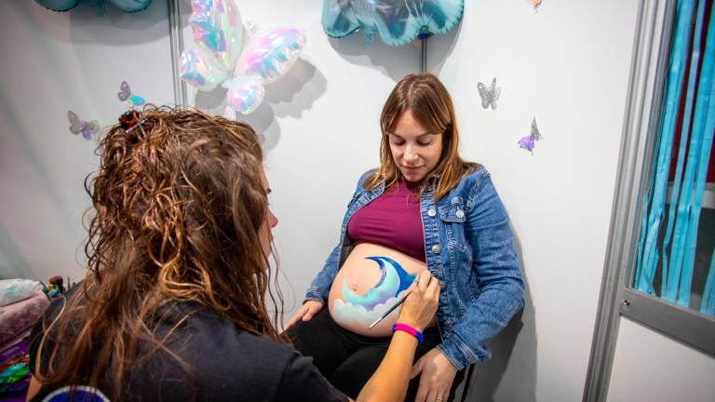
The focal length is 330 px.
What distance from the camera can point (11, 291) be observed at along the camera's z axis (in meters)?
1.33

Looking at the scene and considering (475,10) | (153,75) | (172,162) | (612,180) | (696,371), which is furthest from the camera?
(153,75)

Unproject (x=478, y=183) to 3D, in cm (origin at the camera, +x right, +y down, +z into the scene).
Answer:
(38, -5, 105)

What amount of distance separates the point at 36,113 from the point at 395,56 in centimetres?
159

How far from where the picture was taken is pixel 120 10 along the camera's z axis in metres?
1.43

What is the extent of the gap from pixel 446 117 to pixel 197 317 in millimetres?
886

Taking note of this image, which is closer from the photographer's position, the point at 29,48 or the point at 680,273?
the point at 680,273

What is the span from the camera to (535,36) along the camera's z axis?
100 centimetres

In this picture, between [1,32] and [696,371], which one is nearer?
[696,371]

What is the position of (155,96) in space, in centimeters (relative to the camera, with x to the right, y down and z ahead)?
(-91, -47, 150)

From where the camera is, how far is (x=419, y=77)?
3.50 ft

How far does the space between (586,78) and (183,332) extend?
3.39 feet

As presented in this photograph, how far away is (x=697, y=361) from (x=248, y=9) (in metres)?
1.82

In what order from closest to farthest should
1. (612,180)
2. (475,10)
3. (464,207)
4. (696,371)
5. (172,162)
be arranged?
(172,162) < (696,371) < (612,180) < (464,207) < (475,10)

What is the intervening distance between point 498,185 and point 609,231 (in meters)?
0.44

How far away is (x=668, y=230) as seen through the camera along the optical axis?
71 cm

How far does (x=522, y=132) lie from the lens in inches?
42.1

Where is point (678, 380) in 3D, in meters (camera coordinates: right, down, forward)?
(0.67, 0.37, 0.70)

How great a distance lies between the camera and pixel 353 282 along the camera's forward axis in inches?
41.5

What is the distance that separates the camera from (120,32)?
56.6 inches

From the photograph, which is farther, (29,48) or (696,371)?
(29,48)

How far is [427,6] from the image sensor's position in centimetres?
124

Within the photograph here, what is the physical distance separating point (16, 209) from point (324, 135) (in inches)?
55.5
